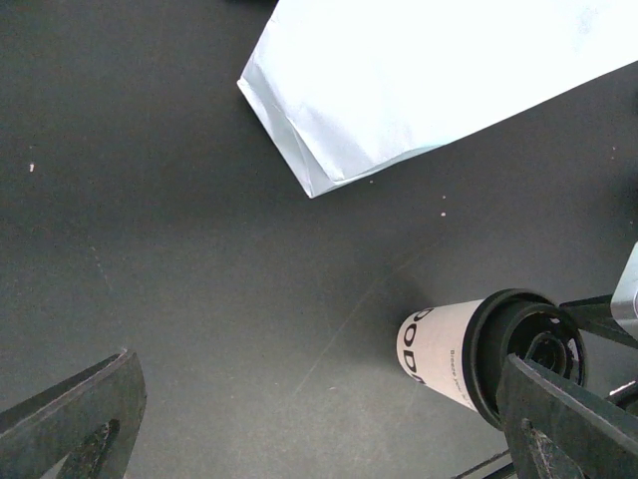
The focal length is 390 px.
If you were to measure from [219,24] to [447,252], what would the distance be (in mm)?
286

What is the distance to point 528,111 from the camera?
44.2cm

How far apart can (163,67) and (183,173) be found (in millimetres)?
88

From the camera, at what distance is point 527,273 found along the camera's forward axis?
1.312 feet

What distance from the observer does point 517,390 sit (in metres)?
0.09

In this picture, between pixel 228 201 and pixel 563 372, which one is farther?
pixel 228 201

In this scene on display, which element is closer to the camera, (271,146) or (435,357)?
(435,357)

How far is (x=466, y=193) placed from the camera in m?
0.39

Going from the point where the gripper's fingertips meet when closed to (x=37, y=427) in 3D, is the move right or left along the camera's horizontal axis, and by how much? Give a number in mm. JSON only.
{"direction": "left", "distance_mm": 45}

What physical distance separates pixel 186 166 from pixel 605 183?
47.7cm

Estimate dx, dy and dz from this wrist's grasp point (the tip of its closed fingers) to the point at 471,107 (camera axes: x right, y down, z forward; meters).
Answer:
(0.065, -0.092, 0.073)

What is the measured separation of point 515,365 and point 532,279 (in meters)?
0.36

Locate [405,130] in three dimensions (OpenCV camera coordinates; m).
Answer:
(0.044, -0.058, 0.204)

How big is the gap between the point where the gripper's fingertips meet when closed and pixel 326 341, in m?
0.23

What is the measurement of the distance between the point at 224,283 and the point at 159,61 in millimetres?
183

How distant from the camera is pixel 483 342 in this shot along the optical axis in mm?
233

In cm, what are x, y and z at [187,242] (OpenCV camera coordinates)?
(-9.9, 0.1, 29.2)

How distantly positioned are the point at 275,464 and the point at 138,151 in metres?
0.25

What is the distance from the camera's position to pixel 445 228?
0.38m

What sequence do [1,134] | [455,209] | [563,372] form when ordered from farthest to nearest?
[455,209]
[1,134]
[563,372]

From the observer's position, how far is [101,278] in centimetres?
26.8

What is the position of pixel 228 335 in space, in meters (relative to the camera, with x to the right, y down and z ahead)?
(-0.068, 0.070, 0.291)

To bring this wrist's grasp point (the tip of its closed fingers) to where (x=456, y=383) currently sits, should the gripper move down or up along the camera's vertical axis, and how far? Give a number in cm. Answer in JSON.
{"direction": "down", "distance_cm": 5.6}

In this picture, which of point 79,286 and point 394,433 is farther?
point 394,433

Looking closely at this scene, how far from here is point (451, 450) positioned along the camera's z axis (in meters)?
0.34

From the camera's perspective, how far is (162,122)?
300 mm

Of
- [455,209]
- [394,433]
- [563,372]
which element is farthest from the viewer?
[455,209]
